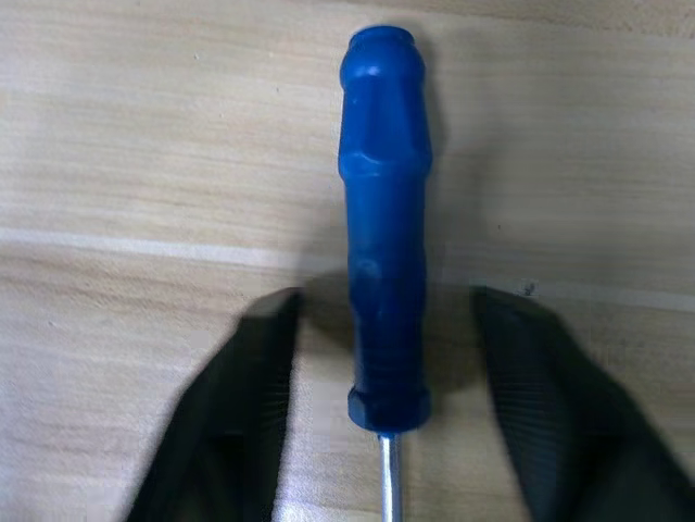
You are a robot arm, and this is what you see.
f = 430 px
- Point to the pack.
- I'd need a view that shows the pack, and this one doesn't.
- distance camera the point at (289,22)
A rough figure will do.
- Roughly 10 cm from the viewpoint.
